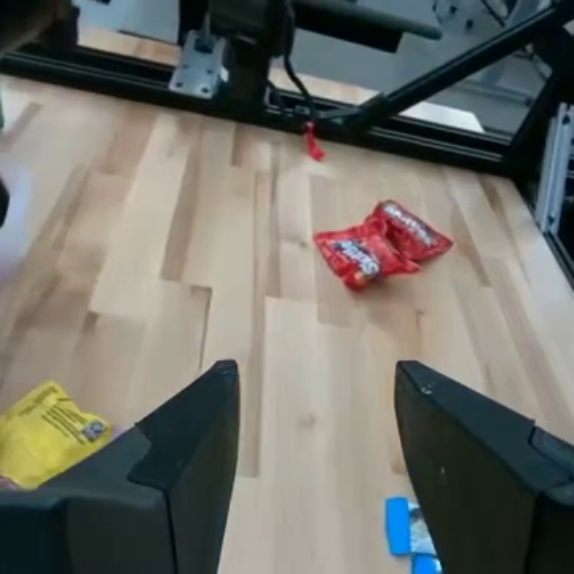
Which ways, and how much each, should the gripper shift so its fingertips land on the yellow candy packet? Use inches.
left 5.3, down 4.6 and forward 5.6
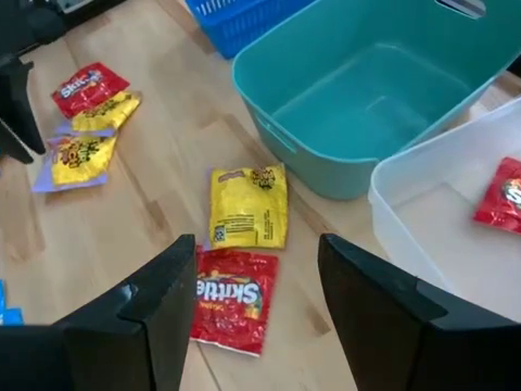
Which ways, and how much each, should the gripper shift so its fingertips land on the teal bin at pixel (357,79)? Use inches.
right 4.4, up 1.5 and forward 10.5
